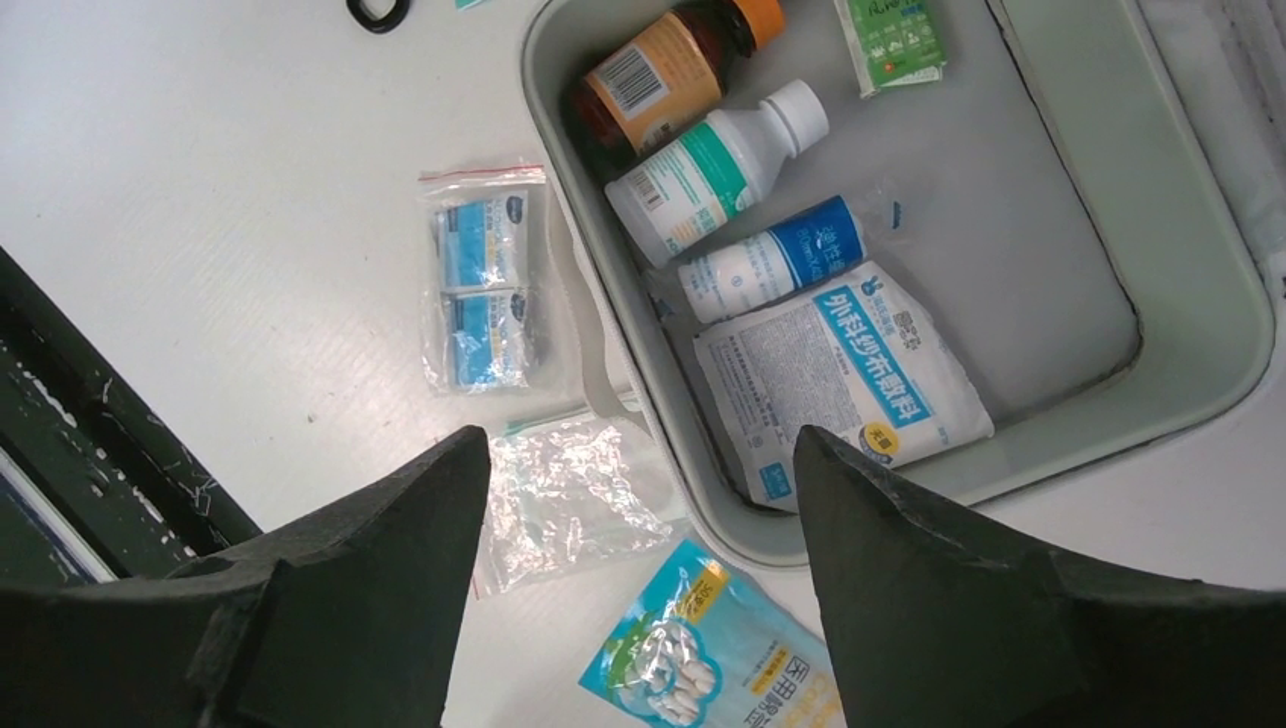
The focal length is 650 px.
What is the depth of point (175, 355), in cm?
37.7
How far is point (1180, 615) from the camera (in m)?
0.044
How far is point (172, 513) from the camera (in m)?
0.382
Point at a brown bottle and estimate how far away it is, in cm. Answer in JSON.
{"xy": [658, 82], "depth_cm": 28.3}
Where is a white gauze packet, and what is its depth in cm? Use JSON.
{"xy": [837, 363], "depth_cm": 30.0}
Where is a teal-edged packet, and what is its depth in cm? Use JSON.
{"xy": [707, 660], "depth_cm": 32.5}
